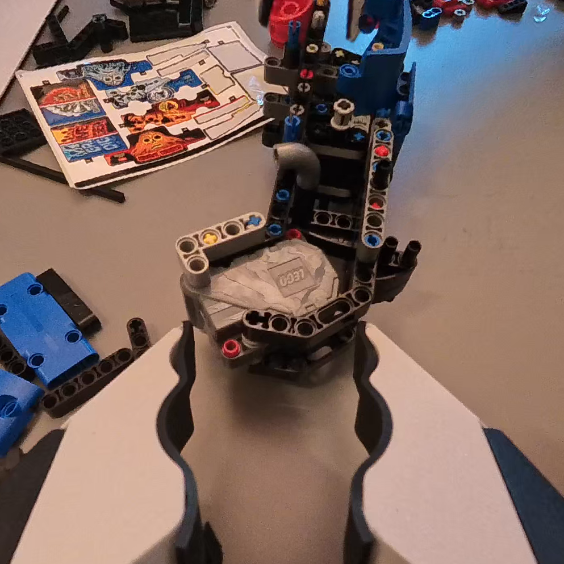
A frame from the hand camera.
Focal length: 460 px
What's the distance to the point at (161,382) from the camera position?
4.0 inches
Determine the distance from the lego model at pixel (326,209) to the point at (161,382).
4.4 inches
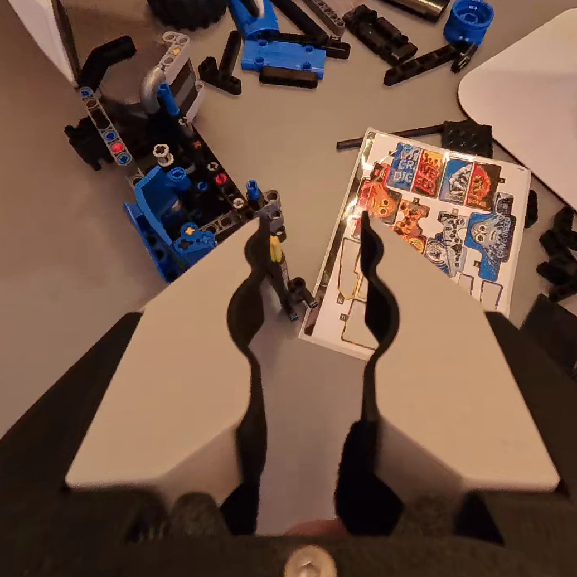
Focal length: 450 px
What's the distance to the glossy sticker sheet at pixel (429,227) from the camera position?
10.3 inches
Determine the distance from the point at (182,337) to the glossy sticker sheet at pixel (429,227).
8.2 inches
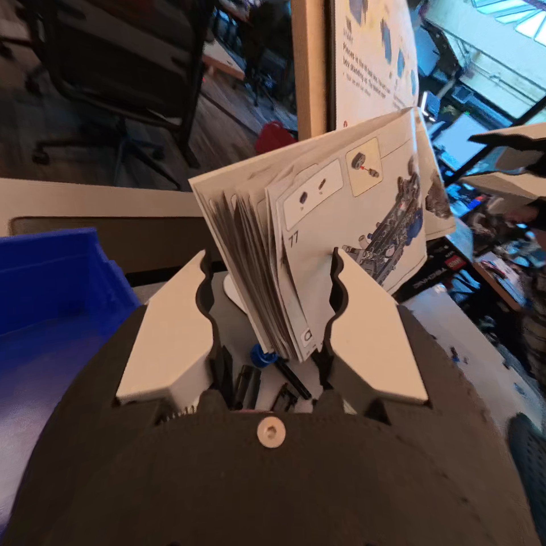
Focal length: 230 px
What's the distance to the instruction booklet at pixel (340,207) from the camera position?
5.5 inches
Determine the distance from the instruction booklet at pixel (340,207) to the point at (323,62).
3.3 inches
